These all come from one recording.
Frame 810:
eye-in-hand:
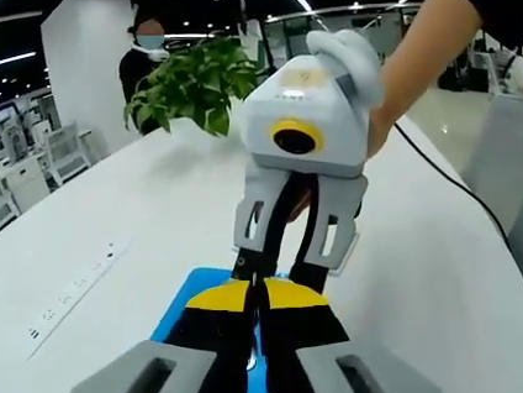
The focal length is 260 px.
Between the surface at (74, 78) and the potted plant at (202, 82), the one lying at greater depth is the surface at (74, 78).
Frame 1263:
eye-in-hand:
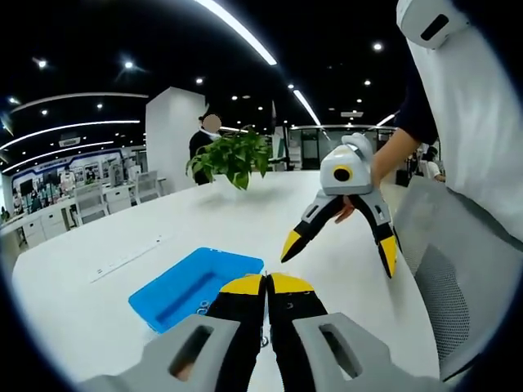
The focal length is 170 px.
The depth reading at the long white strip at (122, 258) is 11.6 inches.
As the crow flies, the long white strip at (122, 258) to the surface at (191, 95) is 154.4 inches.
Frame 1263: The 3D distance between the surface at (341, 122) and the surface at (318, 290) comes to 244.9 inches.
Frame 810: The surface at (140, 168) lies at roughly 29.8 inches from the camera.
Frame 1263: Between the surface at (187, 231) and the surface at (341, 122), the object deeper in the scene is the surface at (341, 122).
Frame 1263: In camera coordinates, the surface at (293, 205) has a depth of 26.4 inches.
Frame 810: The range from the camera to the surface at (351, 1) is 170.4 inches.
